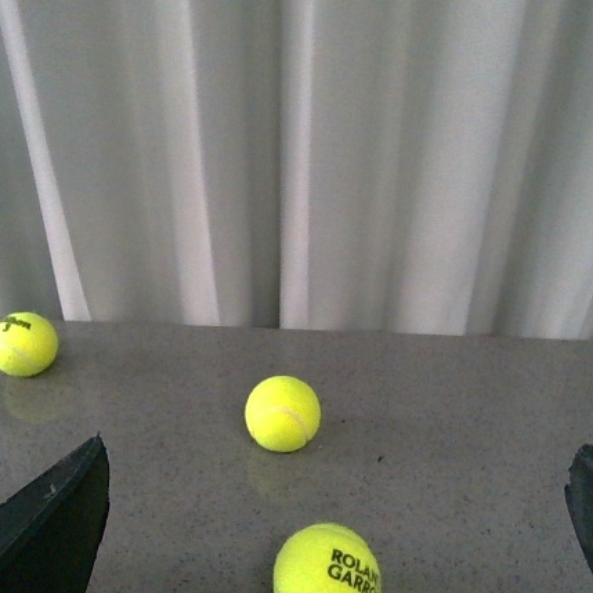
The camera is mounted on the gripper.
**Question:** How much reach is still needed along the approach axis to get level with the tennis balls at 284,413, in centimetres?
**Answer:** 29.6 centimetres.

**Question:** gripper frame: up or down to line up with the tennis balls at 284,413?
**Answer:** Down.

